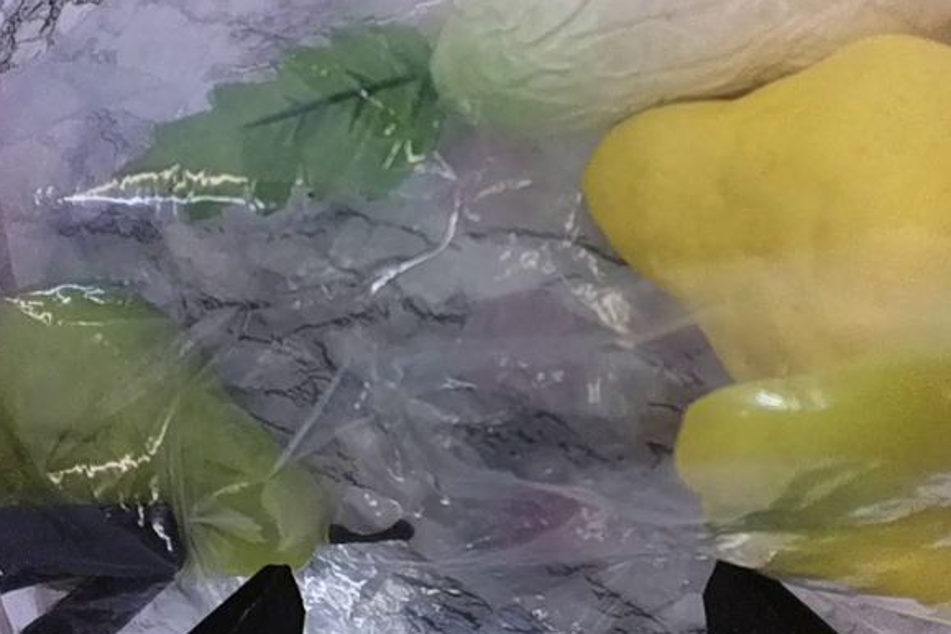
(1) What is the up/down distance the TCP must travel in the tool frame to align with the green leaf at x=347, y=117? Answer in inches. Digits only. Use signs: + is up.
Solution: 2.8
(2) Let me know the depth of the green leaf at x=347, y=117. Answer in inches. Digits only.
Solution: 5.3
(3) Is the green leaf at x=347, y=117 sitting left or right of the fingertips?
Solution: left
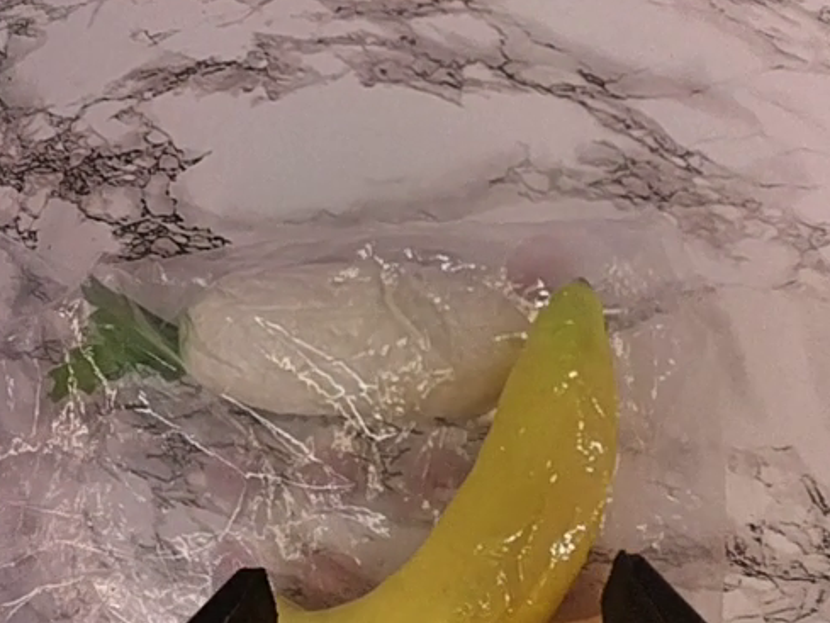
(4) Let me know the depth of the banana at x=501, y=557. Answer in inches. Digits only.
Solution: 5.5
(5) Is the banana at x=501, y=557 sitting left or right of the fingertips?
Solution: right
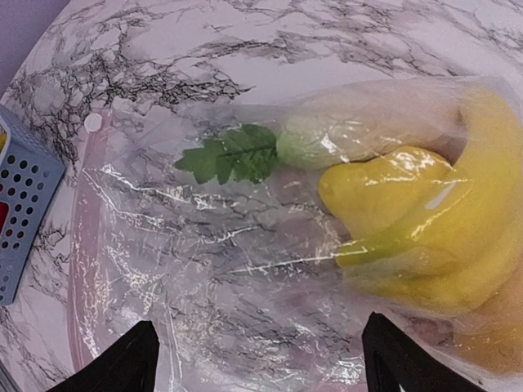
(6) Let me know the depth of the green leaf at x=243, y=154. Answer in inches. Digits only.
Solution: 7.1
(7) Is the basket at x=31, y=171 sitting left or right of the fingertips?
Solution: left
